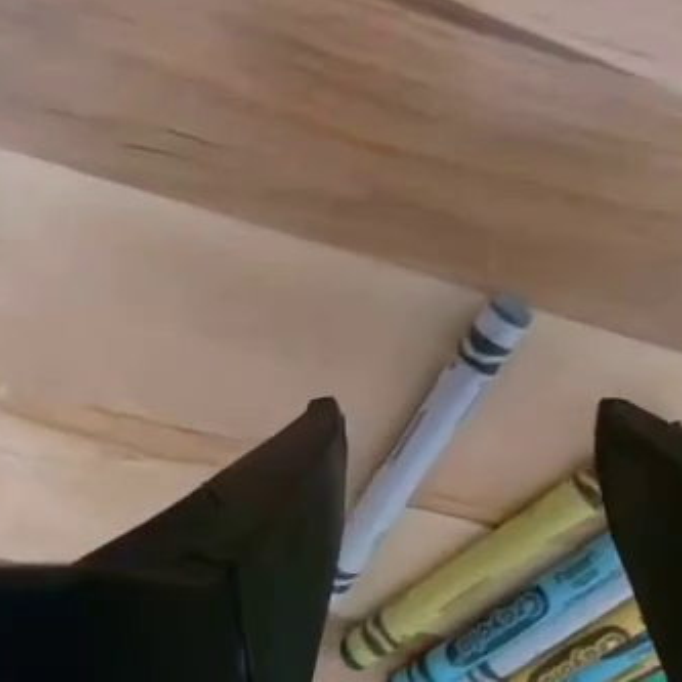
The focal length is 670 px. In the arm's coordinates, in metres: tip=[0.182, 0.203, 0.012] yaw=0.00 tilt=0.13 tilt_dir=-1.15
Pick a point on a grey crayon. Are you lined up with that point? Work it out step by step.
Grey crayon: pixel (431, 433)
Spot straight below the gripper: (467, 357)
Offset right in the image ≈ -0.007 m
Offset up in the image ≈ -0.018 m
Image right, in the arm's axes = (cos(yaw), sin(yaw)) = (cos(0.00), sin(0.00)) = (1.000, 0.000)
Image up, in the arm's axes = (-sin(yaw), cos(yaw)) = (0.000, 1.000)
Move = offset right * image right + offset up * image up = -0.007 * (1.000, 0.000) + (-0.018) * (0.000, 1.000) = (-0.007, -0.018) m
Target = tip + move = (0.182, 0.203) + (-0.007, -0.018) = (0.175, 0.185) m
Length of the move = sqrt((-0.007)^2 + (-0.018)^2) = 0.019 m
Lined up (within 0.02 m)? 0.019 < 0.02, so yes
